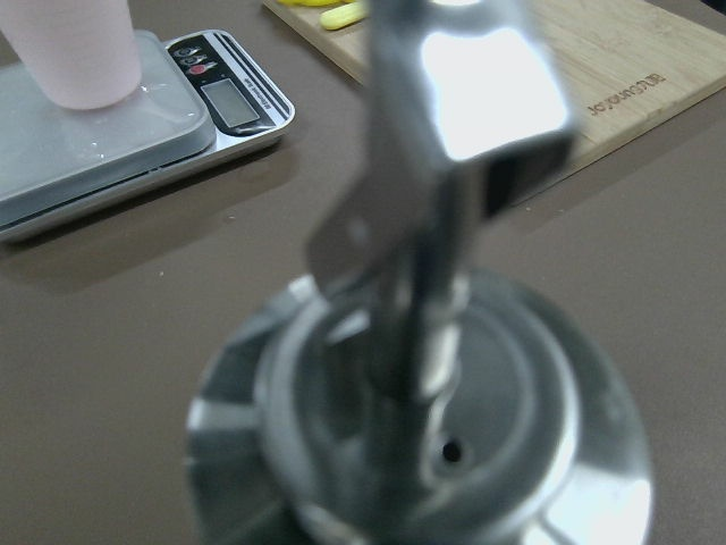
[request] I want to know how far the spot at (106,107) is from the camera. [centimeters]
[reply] ~31.7 cm
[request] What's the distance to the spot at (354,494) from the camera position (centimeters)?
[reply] ~11.2 cm
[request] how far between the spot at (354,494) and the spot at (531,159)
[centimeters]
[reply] ~8.0 cm
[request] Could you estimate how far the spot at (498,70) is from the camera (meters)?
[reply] ~0.068 m
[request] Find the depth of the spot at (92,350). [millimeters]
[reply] ~257 mm
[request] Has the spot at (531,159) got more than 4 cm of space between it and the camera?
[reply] yes
